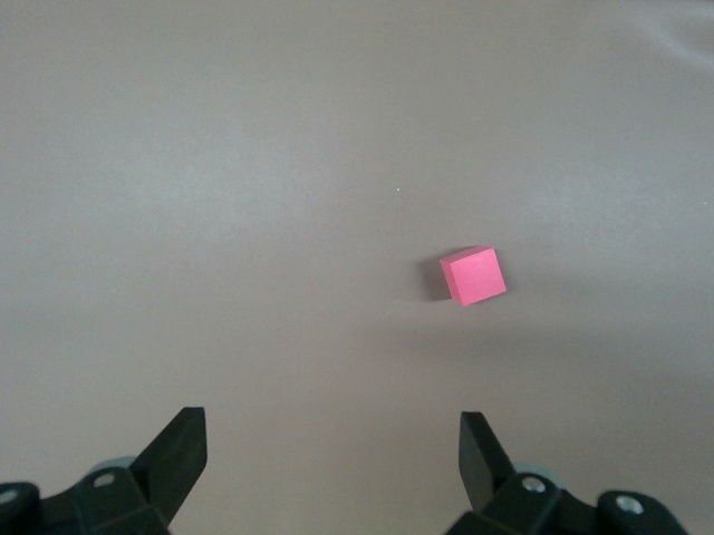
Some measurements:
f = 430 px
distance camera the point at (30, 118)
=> 57.1 cm.
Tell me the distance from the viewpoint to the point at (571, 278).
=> 61.2 cm.
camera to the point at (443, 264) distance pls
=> 58.0 cm.
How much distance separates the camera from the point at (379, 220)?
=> 59.7 cm.
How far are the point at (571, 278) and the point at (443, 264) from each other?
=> 19.3 cm.
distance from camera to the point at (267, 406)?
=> 62.2 cm.
